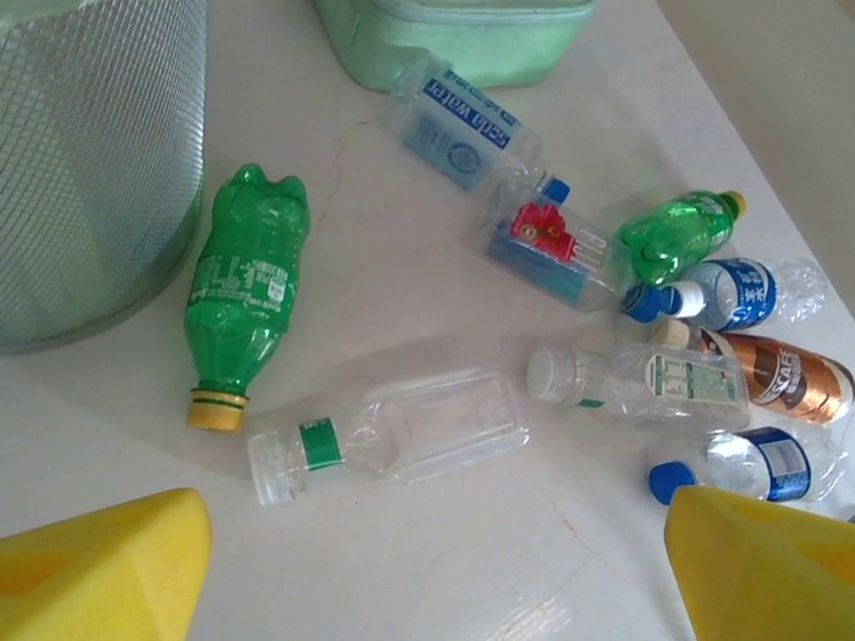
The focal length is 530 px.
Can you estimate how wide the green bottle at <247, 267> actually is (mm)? roughly 56 millimeters
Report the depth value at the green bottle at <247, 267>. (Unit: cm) It's roughly 29.7 centimeters from the lens.
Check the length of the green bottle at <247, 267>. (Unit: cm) It's about 15.2 centimeters long.
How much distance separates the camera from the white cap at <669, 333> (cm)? Roughly 42.8 centimeters from the viewpoint.
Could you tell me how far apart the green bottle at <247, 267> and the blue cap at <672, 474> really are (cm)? Roughly 32.5 centimeters in a straight line.
